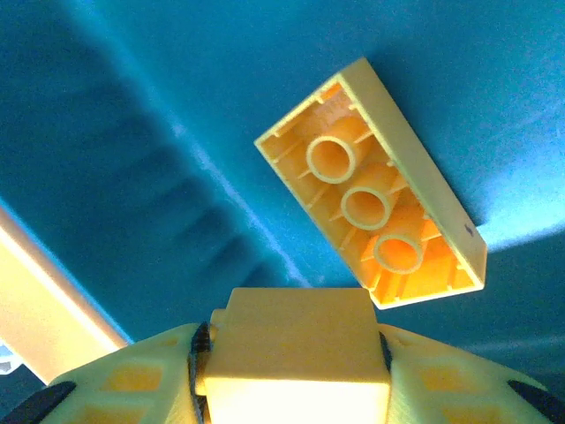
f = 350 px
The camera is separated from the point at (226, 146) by 13 cm.
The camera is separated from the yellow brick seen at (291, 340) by 8 cm.
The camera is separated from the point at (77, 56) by 12 cm.
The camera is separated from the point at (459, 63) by 8 cm.
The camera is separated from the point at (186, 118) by 13 cm.
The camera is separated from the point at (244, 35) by 11 cm.
